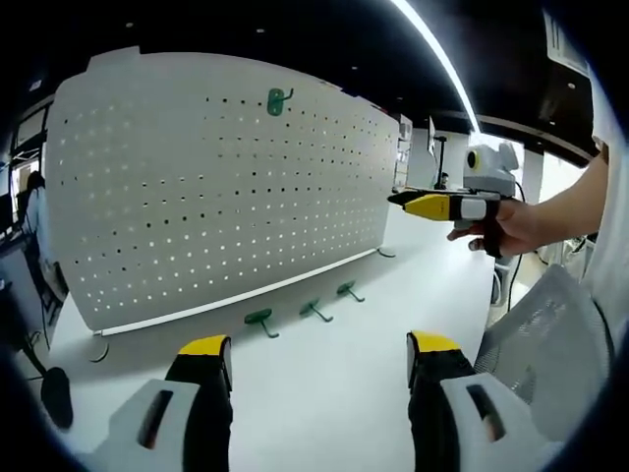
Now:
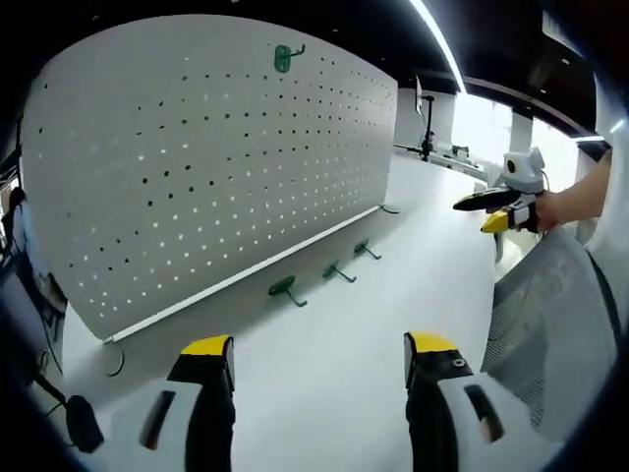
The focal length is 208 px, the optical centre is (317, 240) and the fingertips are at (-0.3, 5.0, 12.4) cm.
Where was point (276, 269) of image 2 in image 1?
[260, 301]
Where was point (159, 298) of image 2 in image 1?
[148, 307]
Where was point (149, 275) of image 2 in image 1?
[142, 286]
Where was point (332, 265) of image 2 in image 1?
[311, 303]
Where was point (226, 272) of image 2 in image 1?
[211, 296]
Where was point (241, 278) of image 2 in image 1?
[229, 303]
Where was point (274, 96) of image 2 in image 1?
[268, 139]
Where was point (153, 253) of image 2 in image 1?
[149, 267]
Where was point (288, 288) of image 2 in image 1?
[264, 319]
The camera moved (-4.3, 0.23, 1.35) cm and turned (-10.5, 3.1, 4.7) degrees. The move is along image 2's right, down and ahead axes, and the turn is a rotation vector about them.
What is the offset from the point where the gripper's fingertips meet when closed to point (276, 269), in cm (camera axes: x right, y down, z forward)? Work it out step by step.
Same point in image 1: (260, 301)
Lens distortion: too large to triangulate
Depth by eye ≈ 32.9 cm
Right of the camera = (x - centre x) * depth / focal length = (276 - 317) * 32.9 / 208 = -6.5 cm
Down from the camera = (y - centre y) * depth / focal length = (269 - 240) * 32.9 / 208 = 4.6 cm
From the fingertips = (right, down, depth) - fingertips = (-6.5, 4.6, 32.9) - (-0.3, 5.0, 12.4) = (-6.2, -0.4, 20.5) cm
Would the fingertips close on that exact spot? no
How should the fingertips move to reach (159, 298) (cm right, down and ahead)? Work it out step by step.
Same point in image 1: (148, 307)
Lens distortion: too large to triangulate
Depth by eye ≈ 20.8 cm
Right of the camera ≈ -20.7 cm
Down from the camera ≈ 7.6 cm
From the fingertips = (right, down, depth) - fingertips = (-20.7, 7.6, 20.8) - (-0.3, 5.0, 12.4) = (-20.4, 2.6, 8.4) cm
Would the fingertips close on that exact spot? no
